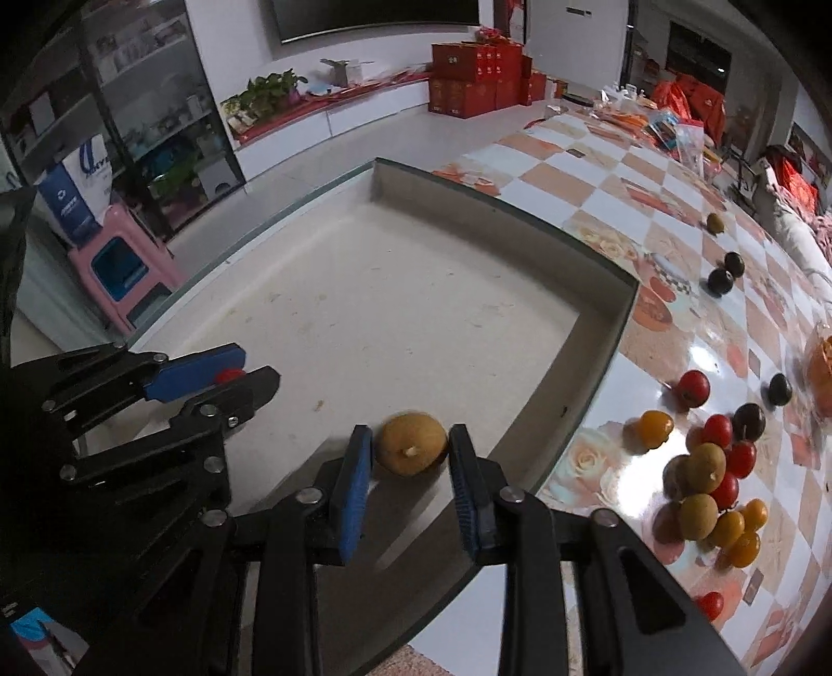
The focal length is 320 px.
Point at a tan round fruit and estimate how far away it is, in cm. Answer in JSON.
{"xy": [411, 442], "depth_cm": 10.5}
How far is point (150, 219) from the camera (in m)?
1.01
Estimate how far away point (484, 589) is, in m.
0.10
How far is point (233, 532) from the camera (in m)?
0.06
